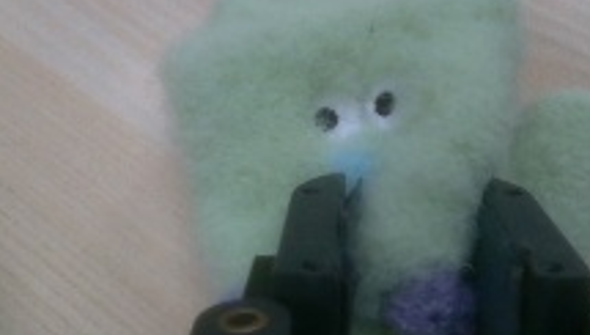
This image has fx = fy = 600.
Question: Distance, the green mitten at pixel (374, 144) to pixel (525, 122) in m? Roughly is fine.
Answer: 0.03 meters

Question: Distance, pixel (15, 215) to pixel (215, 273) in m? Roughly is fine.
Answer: 0.06 meters

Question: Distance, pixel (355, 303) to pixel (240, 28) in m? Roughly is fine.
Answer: 0.06 meters

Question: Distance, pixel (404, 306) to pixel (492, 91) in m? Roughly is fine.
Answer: 0.04 meters

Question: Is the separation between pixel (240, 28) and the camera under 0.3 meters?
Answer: Yes

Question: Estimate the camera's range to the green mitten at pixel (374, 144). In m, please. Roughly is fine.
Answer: 0.11 meters

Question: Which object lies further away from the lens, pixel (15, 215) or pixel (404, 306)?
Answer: Pixel (15, 215)

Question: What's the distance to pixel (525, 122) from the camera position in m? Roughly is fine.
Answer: 0.12 meters

